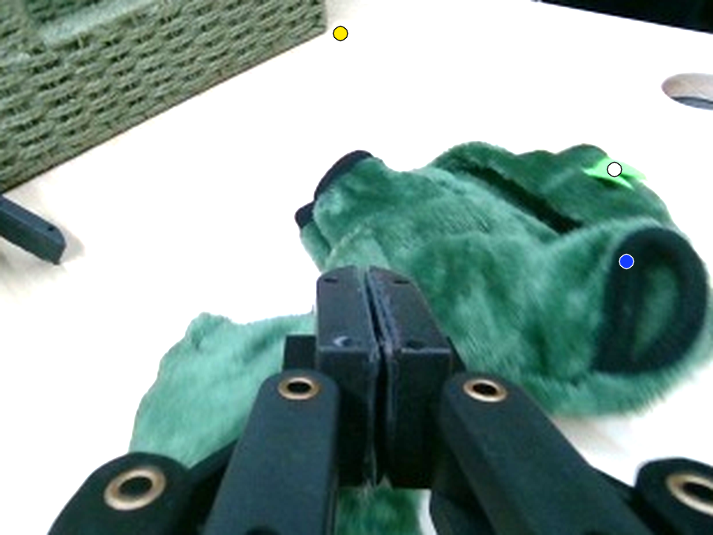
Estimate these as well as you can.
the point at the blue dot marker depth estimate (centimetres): 17.3
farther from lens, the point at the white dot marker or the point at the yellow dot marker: point at the yellow dot marker
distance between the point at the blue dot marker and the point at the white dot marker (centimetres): 8.9
